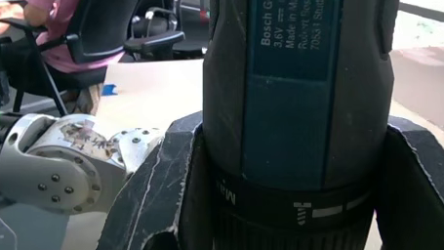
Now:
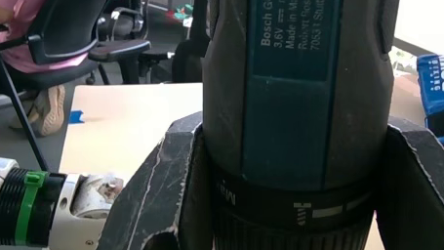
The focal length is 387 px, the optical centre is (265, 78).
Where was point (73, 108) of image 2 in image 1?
[106, 83]
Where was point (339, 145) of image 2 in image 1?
on the gripper
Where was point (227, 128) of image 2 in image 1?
on the gripper
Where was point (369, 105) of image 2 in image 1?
on the gripper
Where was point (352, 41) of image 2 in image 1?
on the gripper
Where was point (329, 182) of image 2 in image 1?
on the gripper
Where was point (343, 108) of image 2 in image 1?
on the gripper
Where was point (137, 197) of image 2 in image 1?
on the gripper
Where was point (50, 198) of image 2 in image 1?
moved
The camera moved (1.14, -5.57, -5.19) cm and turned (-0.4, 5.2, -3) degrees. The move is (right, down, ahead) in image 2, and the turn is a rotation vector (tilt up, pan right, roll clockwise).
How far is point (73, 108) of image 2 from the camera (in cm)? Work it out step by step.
Same point in image 1: (106, 83)
Lens distortion: small
Without the rotation = (106, 83) rotated by (0.4, -5.2, 3) degrees = (63, 71)
Parallax in y = 71 - 108 = -37 px
Pixels from centre = 71 - 78 = -7 px
Depth = (focal length * move down - pixels from centre * move ahead) / parallax = (387 * (-5.57) - (-7) * (-5.19)) / (-37) = (-2155.59 - 36.33) / (-37) = -2191.92 / (-37) = 59.2 cm
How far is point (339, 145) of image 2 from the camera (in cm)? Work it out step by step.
Same point in image 1: it moves with the camera, so can't triangulate
Depth by eye: about 6.8 cm
